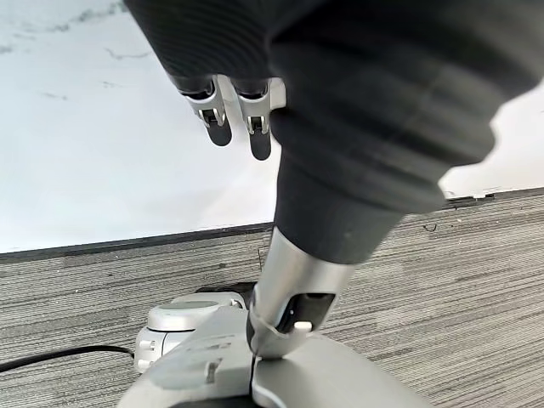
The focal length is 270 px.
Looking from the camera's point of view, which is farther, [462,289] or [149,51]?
[462,289]

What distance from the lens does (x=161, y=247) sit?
0.551 m

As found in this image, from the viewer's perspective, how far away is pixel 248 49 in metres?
0.081

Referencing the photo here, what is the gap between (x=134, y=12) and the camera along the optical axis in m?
0.070

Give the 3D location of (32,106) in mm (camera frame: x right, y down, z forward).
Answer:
(-165, -75, 177)

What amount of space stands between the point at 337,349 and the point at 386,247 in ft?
1.990

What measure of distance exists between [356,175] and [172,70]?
0.258 feet

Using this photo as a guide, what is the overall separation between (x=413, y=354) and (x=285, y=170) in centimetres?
73.6

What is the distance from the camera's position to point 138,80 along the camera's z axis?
0.175 meters

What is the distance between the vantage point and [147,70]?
0.554 feet

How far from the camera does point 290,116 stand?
6.3cm

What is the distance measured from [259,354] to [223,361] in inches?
0.52

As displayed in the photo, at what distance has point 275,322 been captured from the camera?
0.286 ft

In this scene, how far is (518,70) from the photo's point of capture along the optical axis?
0.170 ft

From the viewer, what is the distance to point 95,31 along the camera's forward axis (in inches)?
5.54

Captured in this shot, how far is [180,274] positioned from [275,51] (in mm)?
555

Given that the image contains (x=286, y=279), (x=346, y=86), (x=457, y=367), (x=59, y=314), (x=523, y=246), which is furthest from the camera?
(x=523, y=246)

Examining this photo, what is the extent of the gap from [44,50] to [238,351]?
186 mm

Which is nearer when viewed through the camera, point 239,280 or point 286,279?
point 286,279

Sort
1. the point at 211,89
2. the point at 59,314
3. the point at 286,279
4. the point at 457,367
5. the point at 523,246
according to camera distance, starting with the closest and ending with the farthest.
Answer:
the point at 286,279 < the point at 211,89 < the point at 59,314 < the point at 457,367 < the point at 523,246

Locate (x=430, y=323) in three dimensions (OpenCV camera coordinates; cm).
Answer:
(37.5, 26.1, 66.6)

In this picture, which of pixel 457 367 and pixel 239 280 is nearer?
pixel 239 280

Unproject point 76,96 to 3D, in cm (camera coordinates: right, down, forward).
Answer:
(-13.4, -8.1, 17.7)
